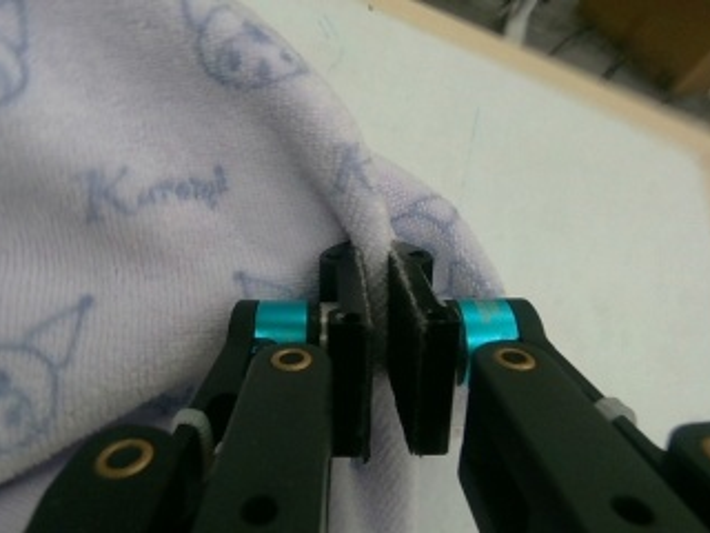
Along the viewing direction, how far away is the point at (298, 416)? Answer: 59 millimeters
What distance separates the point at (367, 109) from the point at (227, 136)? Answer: 84 millimeters
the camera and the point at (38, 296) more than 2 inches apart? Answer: Yes
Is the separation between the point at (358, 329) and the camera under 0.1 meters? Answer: Yes
